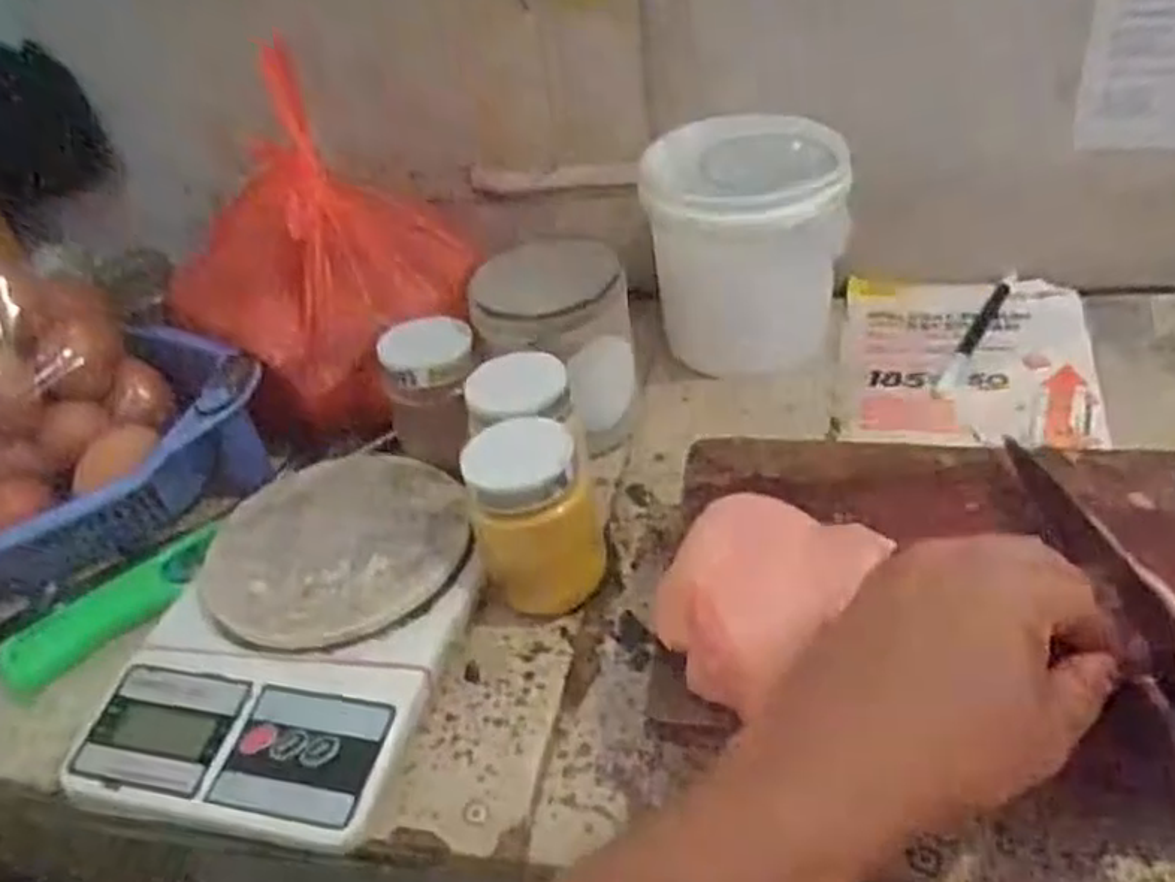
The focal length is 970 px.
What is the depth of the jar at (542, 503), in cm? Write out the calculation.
Edges: (512, 418), (555, 616)
True size ≈ 9.9 cm
Apparent size = √((555 − 512)² + (616 − 418)²) = 203 px
Distance = focal length × true size ÷ apparent size = 970 × 9.9 ÷ 203 = 47.3 cm
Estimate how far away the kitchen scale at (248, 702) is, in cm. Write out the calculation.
Edges: (380, 452), (199, 828)
True size ≈ 19.8 cm
Apparent size = √((380 − 199)² + (828 − 452)²) = 417 px
Distance = focal length × true size ÷ apparent size = 970 × 19.8 ÷ 417 = 46.1 cm
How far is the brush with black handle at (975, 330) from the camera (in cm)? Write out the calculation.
Edges: (1013, 274), (943, 395)
True size ≈ 8.8 cm
Apparent size = √((1013 − 943)² + (395 − 274)²) = 140 px
Distance = focal length × true size ÷ apparent size = 970 × 8.8 ÷ 140 = 61.0 cm
